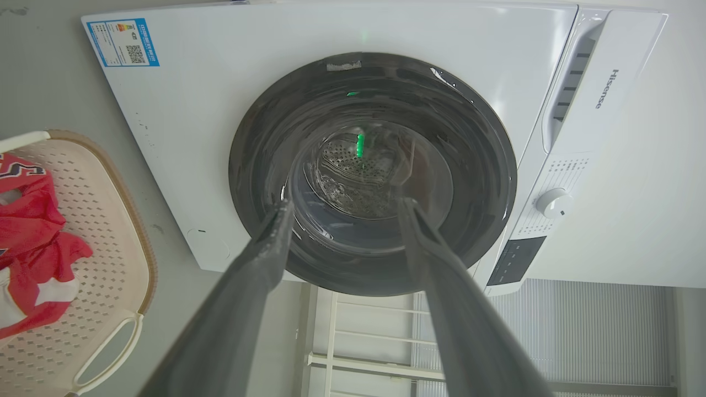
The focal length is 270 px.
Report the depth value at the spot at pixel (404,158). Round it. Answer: 20 in
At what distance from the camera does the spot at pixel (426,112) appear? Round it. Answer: 16 in
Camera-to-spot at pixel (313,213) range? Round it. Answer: 23 in
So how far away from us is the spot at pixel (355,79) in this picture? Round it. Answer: 15 in
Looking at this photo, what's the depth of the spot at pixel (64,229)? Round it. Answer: 15 in
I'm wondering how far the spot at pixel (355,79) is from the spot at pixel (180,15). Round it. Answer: 11 in
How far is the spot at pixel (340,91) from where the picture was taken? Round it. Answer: 15 in
